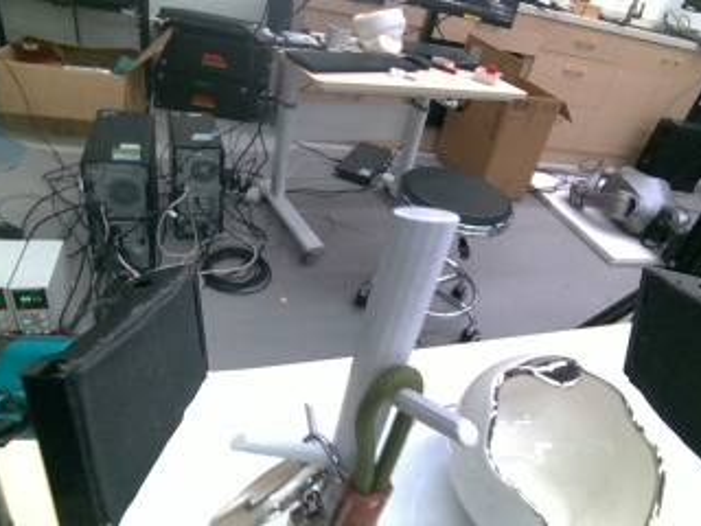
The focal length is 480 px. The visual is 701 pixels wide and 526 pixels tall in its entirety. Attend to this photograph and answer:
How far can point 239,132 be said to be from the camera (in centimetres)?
252.0

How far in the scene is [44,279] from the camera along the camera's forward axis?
1178 millimetres

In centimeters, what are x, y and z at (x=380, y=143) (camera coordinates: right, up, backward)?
(16.7, 66.3, -263.8)

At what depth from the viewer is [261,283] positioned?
1538 mm

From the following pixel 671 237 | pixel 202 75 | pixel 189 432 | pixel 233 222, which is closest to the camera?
pixel 189 432

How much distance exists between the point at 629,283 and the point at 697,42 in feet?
6.577

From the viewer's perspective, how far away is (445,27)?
96.81 inches

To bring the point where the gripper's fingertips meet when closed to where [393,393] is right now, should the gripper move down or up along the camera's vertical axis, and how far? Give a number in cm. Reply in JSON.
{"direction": "down", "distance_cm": 3.7}

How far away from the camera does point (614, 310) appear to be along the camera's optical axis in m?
1.421

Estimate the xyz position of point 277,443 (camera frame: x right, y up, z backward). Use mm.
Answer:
(-29, -73, -192)

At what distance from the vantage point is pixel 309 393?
1.390ft

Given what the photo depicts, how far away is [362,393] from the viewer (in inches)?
6.79

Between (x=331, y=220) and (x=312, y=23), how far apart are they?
101.9 cm

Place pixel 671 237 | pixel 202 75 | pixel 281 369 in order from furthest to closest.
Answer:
pixel 202 75
pixel 671 237
pixel 281 369

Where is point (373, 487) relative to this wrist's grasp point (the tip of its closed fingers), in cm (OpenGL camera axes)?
(-0.4, -8.5, -8.2)

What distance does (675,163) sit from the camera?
2957 mm

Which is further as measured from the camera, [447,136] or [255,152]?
[447,136]

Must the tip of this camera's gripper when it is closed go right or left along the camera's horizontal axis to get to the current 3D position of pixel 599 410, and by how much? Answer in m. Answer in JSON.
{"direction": "right", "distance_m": 0.165}

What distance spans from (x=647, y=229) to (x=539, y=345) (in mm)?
2078

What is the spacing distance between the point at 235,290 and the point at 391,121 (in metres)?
1.013

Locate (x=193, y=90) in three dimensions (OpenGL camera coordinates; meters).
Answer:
(-0.813, 0.897, -2.502)

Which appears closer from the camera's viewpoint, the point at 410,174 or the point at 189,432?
the point at 189,432

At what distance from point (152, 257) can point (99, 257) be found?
0.152 metres

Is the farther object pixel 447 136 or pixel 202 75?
pixel 447 136

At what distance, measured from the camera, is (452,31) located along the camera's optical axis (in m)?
2.479

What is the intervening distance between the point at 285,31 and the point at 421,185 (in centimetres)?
74.0

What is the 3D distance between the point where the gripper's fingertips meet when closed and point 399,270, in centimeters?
4.1
